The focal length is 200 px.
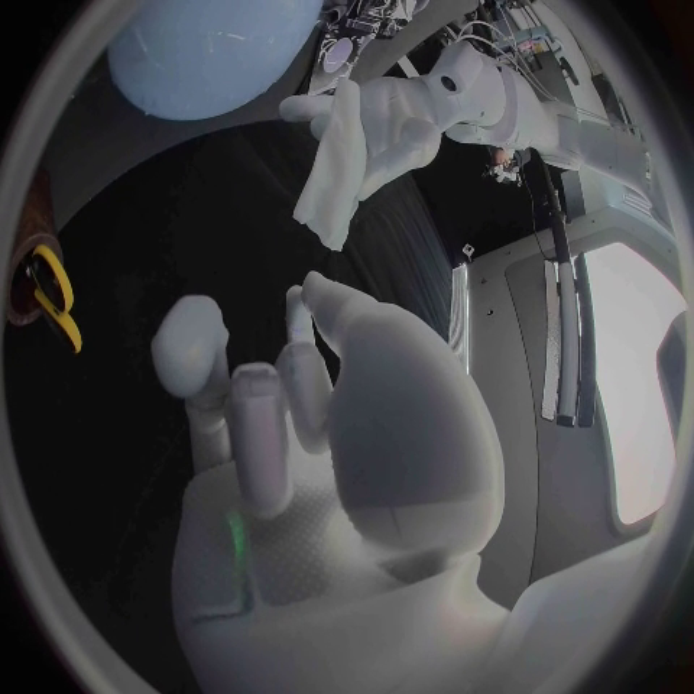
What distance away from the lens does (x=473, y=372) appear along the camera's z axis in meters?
1.418

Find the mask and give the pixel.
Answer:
[330,181]
